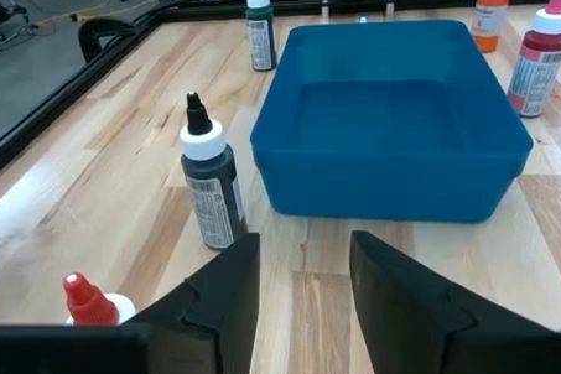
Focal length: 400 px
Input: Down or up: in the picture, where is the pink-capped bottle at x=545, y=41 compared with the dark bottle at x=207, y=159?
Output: Up
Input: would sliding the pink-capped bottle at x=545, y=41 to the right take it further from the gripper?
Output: Yes
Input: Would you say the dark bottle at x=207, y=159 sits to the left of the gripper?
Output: Yes
